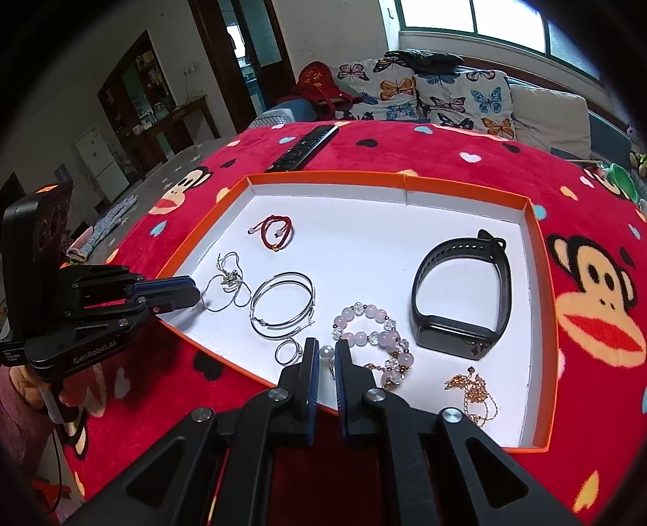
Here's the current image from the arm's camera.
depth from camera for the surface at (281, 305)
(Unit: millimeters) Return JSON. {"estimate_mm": 174}
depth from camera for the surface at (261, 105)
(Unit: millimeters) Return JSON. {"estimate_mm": 2164}
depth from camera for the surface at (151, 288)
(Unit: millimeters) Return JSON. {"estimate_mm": 152}
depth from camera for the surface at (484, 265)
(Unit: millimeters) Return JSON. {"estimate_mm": 153}
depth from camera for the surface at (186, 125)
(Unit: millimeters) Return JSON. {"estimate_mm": 2153}
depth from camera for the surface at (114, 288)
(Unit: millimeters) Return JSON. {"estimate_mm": 152}
